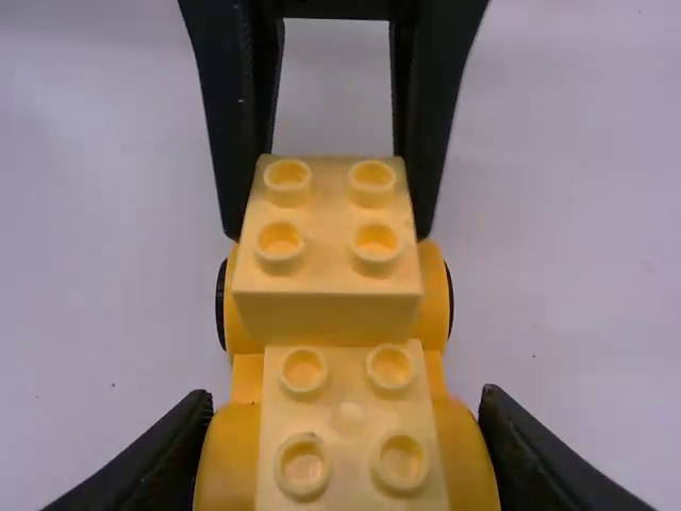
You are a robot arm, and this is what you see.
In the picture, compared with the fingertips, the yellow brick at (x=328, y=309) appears higher.
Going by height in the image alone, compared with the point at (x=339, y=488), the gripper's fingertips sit higher.
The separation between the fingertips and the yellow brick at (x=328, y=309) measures 1.3 inches.
